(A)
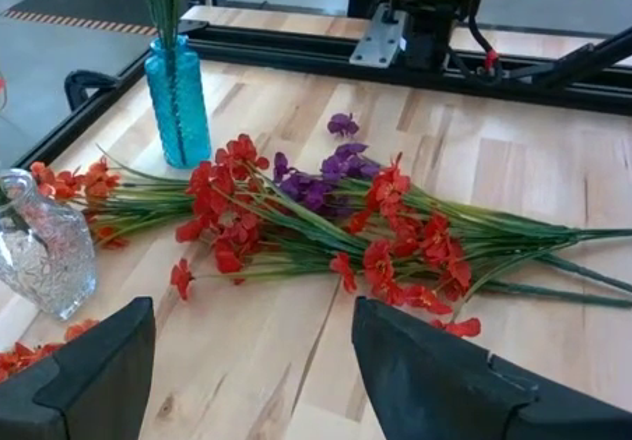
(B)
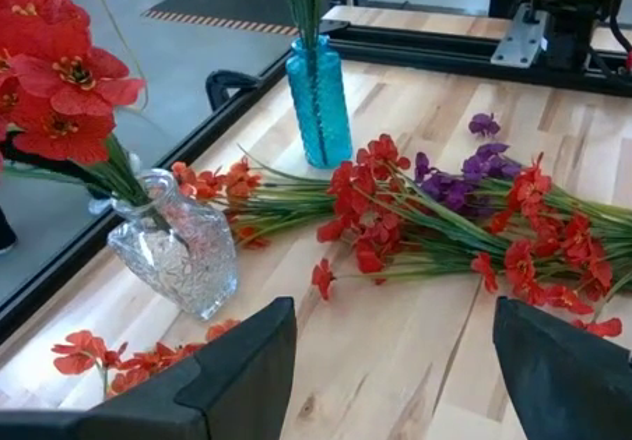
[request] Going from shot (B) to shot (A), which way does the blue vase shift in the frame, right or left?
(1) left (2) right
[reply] 1
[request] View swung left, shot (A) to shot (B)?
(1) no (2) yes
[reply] 2
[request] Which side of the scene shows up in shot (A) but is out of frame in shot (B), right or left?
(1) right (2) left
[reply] 1
